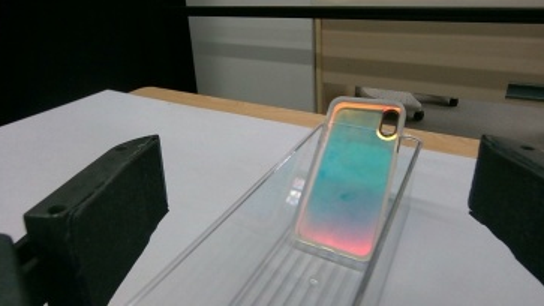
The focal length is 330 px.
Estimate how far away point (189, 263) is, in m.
0.186
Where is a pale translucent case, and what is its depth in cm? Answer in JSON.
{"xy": [243, 266], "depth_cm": 23.9}
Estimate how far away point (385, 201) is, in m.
0.268
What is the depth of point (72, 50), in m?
1.215
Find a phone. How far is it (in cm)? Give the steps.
Pixel: (348, 188)
Endpoints: (333, 252), (367, 100)
Apparent size = sqrt((367 - 333)^2 + (252 - 100)^2) = 156 px
True size: about 14.5 cm
Depth = focal length * true size / apparent size = 330 * 14.5 / 156 = 30.7 cm
